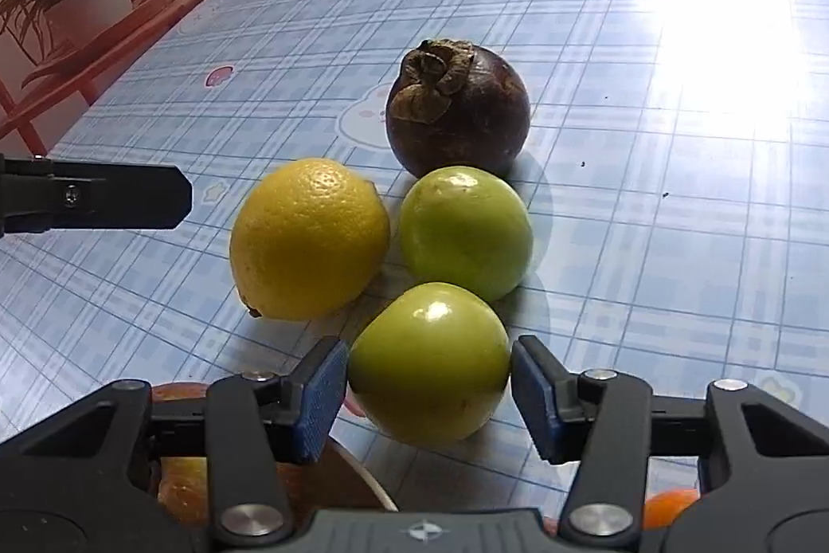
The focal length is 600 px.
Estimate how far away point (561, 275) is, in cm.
20.8
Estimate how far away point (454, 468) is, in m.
0.17
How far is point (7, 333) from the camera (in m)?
0.30
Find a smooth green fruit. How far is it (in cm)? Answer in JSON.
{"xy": [430, 362], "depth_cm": 12.8}
